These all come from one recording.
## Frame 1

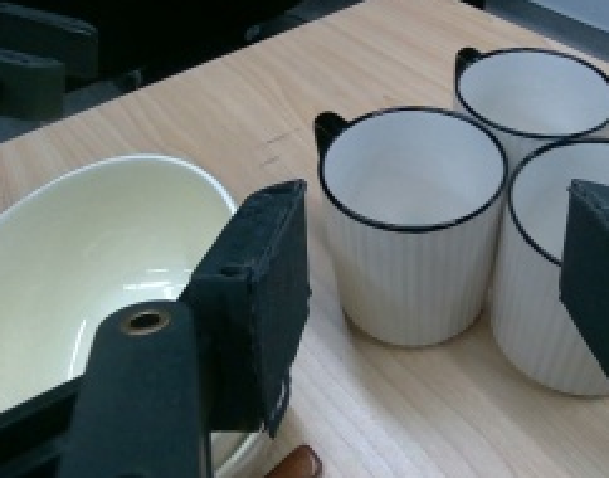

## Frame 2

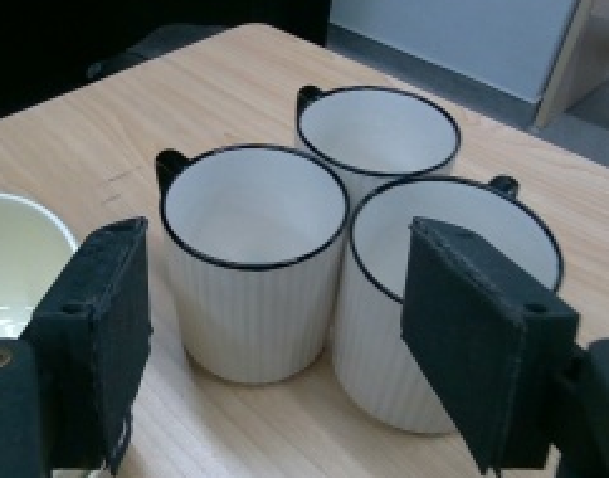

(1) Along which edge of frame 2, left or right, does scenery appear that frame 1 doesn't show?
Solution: Right.
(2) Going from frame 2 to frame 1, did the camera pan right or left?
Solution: Left.
